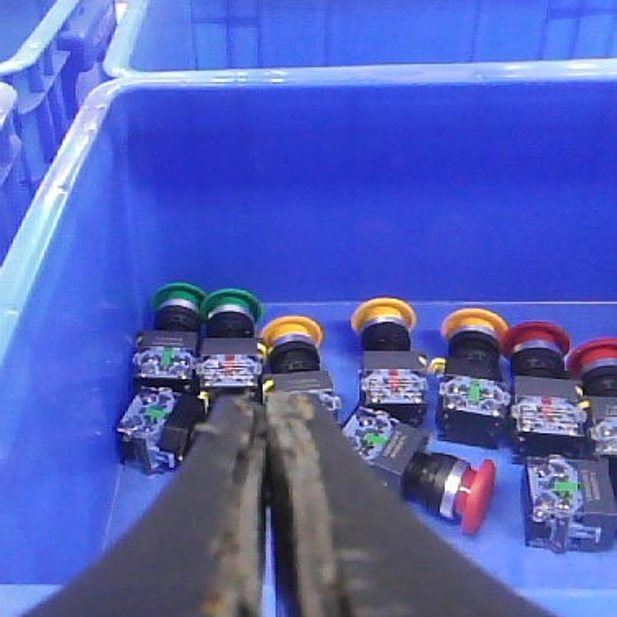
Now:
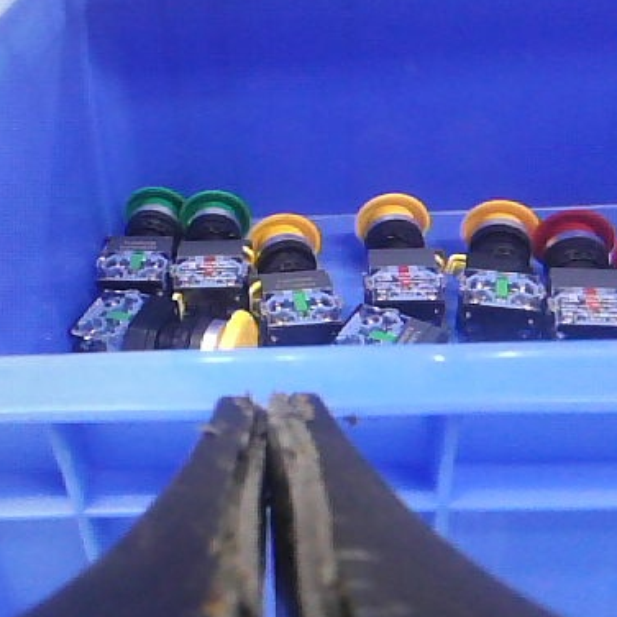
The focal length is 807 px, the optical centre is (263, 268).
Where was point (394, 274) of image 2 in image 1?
[385, 377]
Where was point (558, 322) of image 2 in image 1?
[519, 428]
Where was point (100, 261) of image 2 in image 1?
[136, 357]
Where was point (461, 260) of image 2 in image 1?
[441, 363]
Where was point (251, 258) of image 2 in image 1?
[264, 354]
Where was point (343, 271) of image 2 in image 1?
[340, 359]
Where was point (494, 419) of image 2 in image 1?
out of view
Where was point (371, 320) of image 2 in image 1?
[366, 422]
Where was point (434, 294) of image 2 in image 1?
[418, 397]
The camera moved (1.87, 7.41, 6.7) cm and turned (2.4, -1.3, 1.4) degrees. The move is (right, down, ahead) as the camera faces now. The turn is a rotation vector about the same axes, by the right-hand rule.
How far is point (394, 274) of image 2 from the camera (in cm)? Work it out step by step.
In image 1: (385, 377)
Lens distortion: small
With the camera's turn undone = (385, 377) rotated by (-2.4, 1.3, -1.4) degrees = (408, 409)
Parallax in y = 409 - 274 = 135 px
Pixels from centre = 409 - 268 = 141 px
Depth = (focal length * move down - pixels from centre * move ahead) / parallax = (807 * 7.41 - 141 * 6.7) / 135 = (5979.87 - 944.7) / 135 = 5035.17 / 135 = 37.3 cm
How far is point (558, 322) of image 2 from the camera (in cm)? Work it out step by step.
In image 1: (519, 428)
Lens distortion: small
With the camera's turn undone = (519, 428) rotated by (-2.4, 1.3, -1.4) degrees = (546, 458)
Parallax in y = 458 - 322 = 136 px
Pixels from centre = 458 - 268 = 190 px
Depth = (focal length * move down - pixels from centre * move ahead) / parallax = (807 * 7.41 - 190 * 6.7) / 136 = (5979.87 - 1273) / 136 = 4706.87 / 136 = 34.6 cm
